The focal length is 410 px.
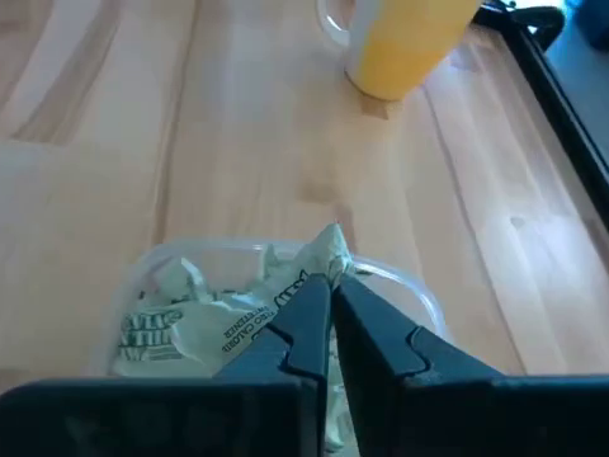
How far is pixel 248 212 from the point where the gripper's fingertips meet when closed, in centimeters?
15.2

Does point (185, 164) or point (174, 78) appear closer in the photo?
point (185, 164)

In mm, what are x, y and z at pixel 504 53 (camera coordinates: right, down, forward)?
(229, -200, 472)

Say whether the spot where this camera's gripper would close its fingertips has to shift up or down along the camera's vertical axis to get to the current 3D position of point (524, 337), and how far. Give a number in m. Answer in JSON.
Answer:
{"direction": "down", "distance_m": 0.050}

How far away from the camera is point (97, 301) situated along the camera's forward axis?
199 mm

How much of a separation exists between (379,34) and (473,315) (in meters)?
0.207

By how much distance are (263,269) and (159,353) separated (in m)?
0.052

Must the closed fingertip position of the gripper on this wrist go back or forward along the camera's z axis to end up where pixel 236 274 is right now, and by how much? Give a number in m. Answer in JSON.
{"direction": "forward", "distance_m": 0.070}

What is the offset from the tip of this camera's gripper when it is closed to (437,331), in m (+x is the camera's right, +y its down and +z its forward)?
(0.052, 0.030, 0.082)

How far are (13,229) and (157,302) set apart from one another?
0.106 m

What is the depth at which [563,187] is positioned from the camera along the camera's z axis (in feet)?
1.168

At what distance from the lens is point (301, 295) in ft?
0.301

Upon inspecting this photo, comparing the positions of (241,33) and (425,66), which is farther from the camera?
(241,33)

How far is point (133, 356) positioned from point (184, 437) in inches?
5.12

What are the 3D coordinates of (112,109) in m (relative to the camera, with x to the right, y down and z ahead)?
(-0.125, -0.077, 0.267)

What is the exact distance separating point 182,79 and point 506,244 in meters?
0.264

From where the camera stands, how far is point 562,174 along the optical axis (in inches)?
14.42

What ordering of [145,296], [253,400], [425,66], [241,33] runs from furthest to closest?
[241,33]
[425,66]
[145,296]
[253,400]

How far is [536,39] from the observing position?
0.483 meters

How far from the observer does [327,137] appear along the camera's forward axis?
30.9 cm

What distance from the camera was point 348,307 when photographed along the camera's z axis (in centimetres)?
8.9

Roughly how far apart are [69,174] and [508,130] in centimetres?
36.0

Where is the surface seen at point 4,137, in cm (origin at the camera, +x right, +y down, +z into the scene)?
(-17.2, -5.2, 23.4)

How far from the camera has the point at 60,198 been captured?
0.223m

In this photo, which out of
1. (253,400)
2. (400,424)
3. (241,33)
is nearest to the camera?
(253,400)

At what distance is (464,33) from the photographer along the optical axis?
1.550ft

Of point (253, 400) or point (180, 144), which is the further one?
point (180, 144)
